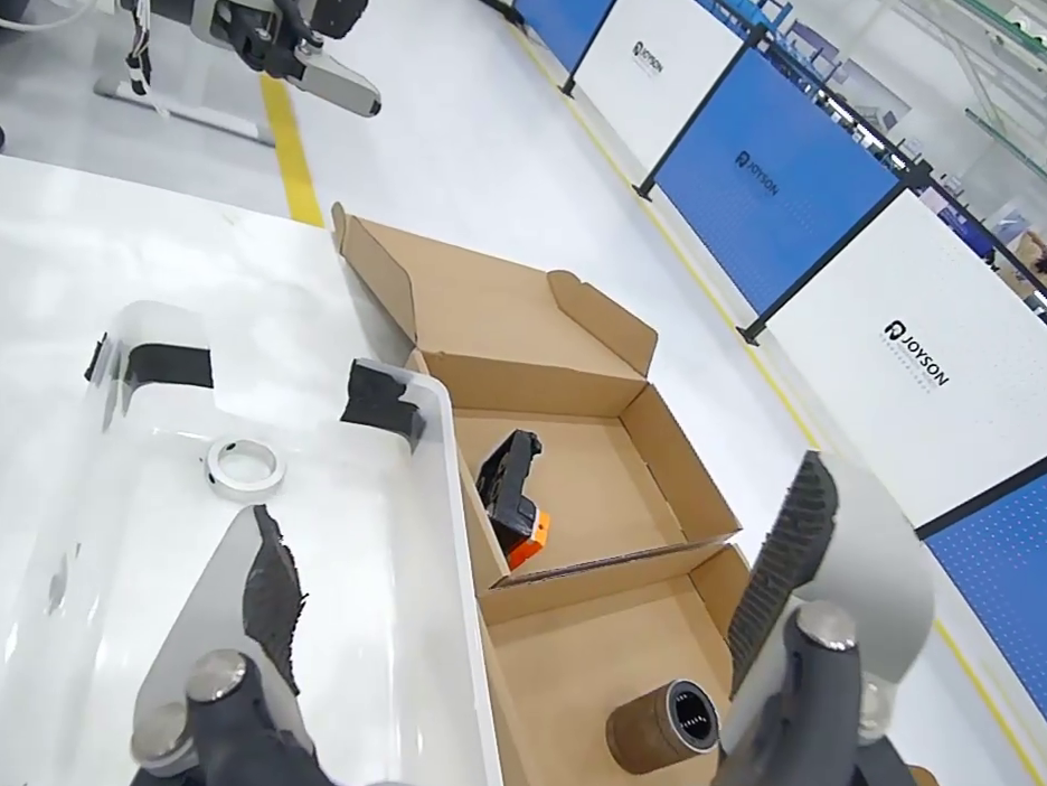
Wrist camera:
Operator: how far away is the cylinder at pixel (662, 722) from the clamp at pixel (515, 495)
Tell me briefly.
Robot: About 0.193 m.
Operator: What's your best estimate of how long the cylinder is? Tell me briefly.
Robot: 0.083 m.
